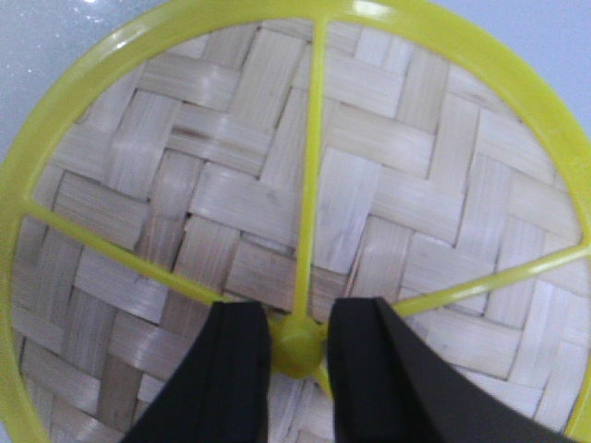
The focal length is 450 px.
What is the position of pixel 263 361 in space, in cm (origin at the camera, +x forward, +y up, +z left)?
(9.9, -3.3, 0.6)

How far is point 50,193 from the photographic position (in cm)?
14.6

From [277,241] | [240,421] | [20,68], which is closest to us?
[240,421]

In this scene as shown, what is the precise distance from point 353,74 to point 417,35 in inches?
0.98

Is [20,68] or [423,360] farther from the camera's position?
[20,68]

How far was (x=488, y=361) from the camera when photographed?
14.1 centimetres

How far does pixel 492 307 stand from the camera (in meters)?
0.140

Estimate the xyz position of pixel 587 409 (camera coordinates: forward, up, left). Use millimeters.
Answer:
(151, -66, -97)

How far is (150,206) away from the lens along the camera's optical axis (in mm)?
138

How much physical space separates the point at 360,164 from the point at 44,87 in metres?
0.121

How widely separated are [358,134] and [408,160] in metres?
0.017

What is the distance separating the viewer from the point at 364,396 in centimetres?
8.5

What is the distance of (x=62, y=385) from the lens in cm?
14.9

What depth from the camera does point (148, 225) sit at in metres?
0.137

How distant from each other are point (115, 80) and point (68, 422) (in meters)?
0.112

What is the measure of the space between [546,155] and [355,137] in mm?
63

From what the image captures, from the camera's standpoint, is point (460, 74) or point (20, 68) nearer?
point (460, 74)

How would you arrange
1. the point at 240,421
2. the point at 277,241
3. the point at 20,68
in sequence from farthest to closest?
1. the point at 20,68
2. the point at 277,241
3. the point at 240,421

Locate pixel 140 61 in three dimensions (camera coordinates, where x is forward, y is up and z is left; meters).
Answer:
(0.145, 0.047, 0.048)

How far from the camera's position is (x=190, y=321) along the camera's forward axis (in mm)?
136

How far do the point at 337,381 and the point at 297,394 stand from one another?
0.041 meters

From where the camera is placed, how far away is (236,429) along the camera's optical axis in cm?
7.3

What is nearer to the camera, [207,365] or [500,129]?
[207,365]
